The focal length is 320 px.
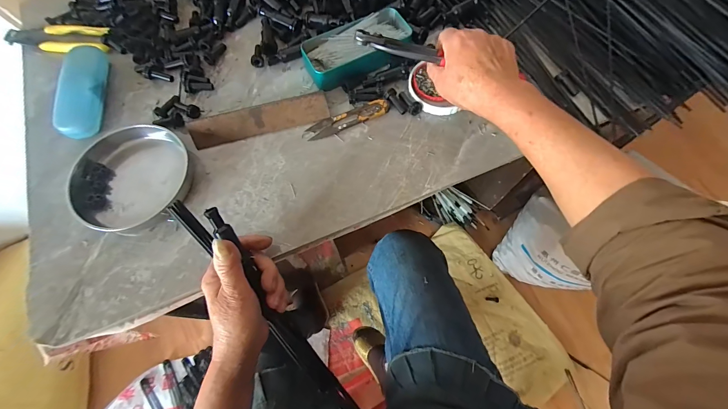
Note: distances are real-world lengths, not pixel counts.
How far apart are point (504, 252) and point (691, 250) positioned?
0.939 m

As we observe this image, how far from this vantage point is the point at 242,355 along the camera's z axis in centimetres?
31.8

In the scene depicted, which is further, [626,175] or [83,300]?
[83,300]

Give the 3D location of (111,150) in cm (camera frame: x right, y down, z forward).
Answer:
(-34.0, -7.3, 43.5)

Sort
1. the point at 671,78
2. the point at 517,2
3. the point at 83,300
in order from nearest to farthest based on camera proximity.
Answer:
the point at 83,300 → the point at 671,78 → the point at 517,2

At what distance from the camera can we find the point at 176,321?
1114mm

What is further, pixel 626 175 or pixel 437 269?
pixel 437 269

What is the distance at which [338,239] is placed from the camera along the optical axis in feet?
3.750

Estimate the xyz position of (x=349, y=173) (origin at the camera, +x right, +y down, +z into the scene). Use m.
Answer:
(-0.018, -0.040, 0.413)

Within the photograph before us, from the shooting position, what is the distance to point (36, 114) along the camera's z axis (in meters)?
0.475

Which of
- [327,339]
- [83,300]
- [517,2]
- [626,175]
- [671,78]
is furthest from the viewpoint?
[327,339]

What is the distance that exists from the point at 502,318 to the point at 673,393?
1.047m

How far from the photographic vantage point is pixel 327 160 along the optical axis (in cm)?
42.1

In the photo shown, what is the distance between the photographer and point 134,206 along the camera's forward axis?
1.346 ft

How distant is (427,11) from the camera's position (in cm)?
50.0

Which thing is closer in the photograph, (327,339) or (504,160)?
(504,160)

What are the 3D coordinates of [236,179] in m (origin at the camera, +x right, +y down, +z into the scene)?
(-0.165, -0.032, 0.418)

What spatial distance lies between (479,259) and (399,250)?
67.6 cm

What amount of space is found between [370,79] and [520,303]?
3.195ft

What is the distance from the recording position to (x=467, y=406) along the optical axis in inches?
17.09

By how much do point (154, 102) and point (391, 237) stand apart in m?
0.426

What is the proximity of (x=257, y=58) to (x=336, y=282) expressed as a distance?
0.819m

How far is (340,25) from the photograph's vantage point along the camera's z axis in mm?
470
